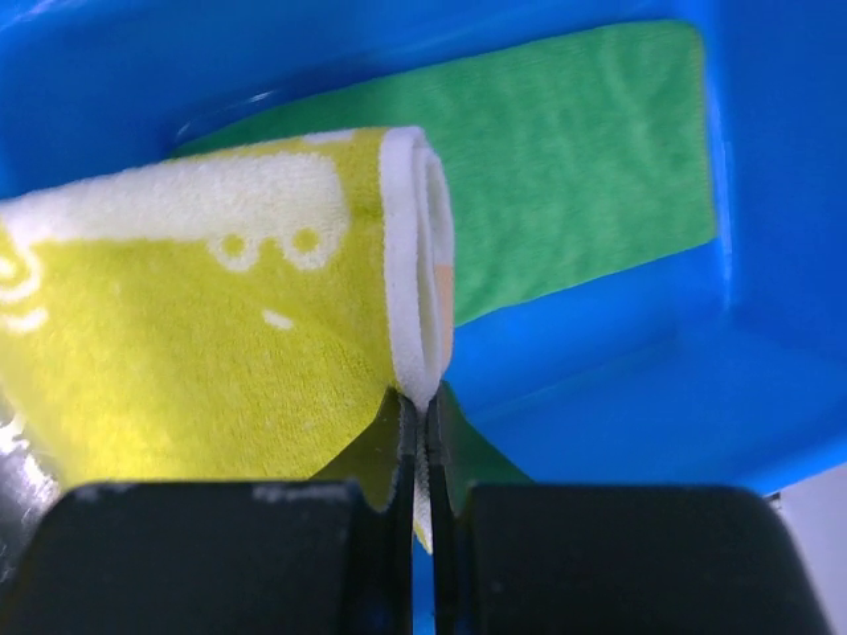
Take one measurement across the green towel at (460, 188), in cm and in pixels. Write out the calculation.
Real size ~ 14.5 cm
Edges: (431, 66), (490, 310)
Size in the image = sqrt((490 - 431)**2 + (310 - 66)**2) = 251 px
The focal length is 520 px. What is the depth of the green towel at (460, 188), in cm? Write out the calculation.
Depth = focal length * real size / size in the image = 520 * 14.5 / 251 = 30.0 cm
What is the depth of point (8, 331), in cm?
16.9
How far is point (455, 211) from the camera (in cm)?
29.7
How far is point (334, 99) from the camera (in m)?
0.262
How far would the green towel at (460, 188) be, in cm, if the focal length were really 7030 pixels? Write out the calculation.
Depth = focal length * real size / size in the image = 7030 * 14.5 / 251 = 406.1 cm
